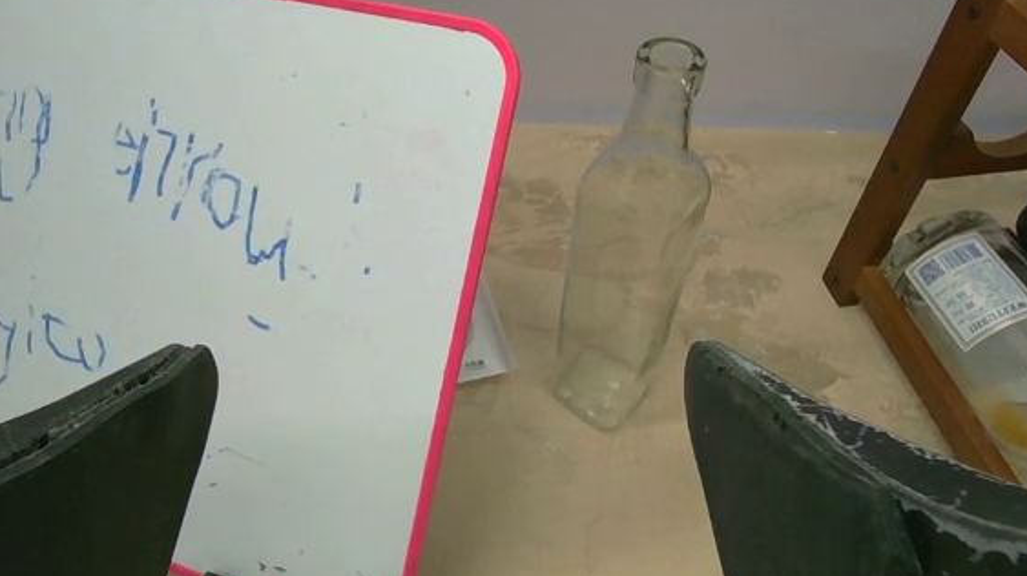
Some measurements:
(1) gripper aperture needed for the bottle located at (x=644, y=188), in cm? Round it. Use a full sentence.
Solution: A gripper closing on the bottle located at (x=644, y=188) needs an opening of about 6 cm.
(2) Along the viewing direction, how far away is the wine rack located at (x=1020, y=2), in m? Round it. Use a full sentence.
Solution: The wine rack located at (x=1020, y=2) lies at roughly 0.39 m from the camera.
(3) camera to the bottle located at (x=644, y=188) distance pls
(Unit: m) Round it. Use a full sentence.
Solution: Seen from the camera, the bottle located at (x=644, y=188) lies at a depth of 0.37 m.
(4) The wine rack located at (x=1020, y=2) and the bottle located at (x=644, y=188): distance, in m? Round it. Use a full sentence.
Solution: In the real scene, the wine rack located at (x=1020, y=2) and the bottle located at (x=644, y=188) are separated by 0.22 m, point to point.
